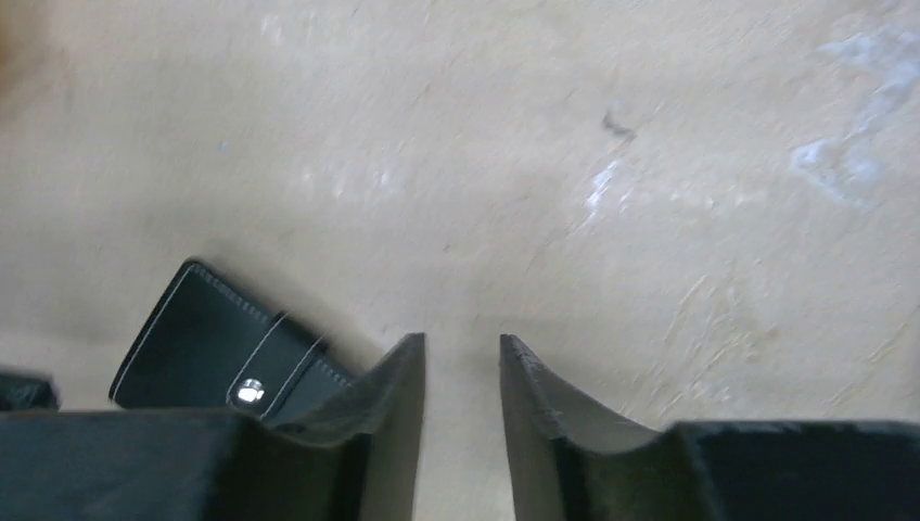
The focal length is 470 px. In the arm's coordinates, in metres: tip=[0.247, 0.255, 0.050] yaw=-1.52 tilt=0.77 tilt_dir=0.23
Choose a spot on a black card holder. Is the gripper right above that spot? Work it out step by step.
Black card holder: at (221, 353)
Going straight down, the gripper lands at: (479, 328)
Error right in the picture: about -0.097 m
Error up in the picture: about -0.009 m
Picture right, in the arm's axes = (cos(yaw), sin(yaw)) = (cos(-1.52), sin(-1.52)) = (0.051, -0.999)
Picture up, in the arm's axes = (-sin(yaw), cos(yaw)) = (0.999, 0.051)
Move = error right * picture right + error up * picture up = -0.097 * (0.051, -0.999) + (-0.009) * (0.999, 0.051) = (-0.014, 0.096) m
New position = tip + move = (0.247, 0.255) + (-0.014, 0.096) = (0.233, 0.351) m
Length of the move = sqrt((-0.014)^2 + 0.096^2) = 0.097 m
Lined up (within 0.02 m)? 0.097 >= 0.02, so no
